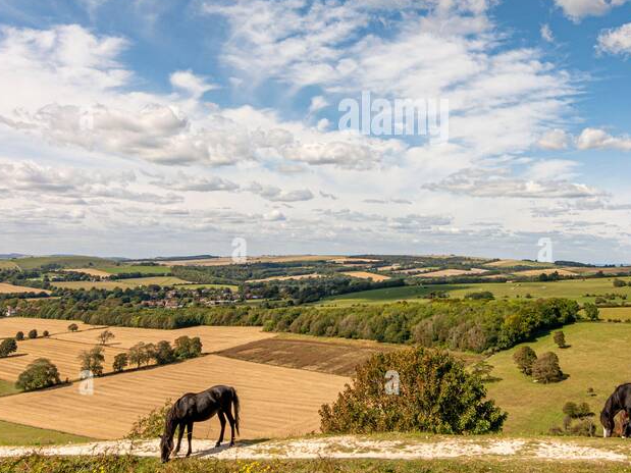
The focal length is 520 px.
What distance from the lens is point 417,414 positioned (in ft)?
93.8

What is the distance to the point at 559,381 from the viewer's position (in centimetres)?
6807

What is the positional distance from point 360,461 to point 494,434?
726 centimetres

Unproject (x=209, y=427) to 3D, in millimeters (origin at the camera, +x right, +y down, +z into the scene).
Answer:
(-6419, 12566, 38784)

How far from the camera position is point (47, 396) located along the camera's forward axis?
78.4 meters

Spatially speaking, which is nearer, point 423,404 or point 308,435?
point 308,435

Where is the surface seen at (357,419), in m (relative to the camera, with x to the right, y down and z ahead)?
(2.60, 9.30, 28.46)

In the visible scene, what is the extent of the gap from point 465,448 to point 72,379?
80.2 meters

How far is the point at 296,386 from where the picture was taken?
76235mm

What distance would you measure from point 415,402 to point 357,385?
11.1ft

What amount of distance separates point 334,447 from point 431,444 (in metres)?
3.44

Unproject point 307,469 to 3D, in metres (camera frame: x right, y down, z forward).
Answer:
(0.05, 6.66, 16.46)

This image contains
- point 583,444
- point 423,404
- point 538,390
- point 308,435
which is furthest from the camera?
point 538,390

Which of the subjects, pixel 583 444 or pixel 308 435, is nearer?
pixel 583 444

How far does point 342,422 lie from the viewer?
2866 centimetres

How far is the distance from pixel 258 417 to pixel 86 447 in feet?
126

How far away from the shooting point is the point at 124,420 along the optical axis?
62.4m

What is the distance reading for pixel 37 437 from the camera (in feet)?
189

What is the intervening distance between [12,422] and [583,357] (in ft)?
237

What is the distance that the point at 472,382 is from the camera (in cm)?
3250

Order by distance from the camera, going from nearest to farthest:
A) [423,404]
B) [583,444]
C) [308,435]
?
1. [583,444]
2. [308,435]
3. [423,404]

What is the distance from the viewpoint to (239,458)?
1846 cm
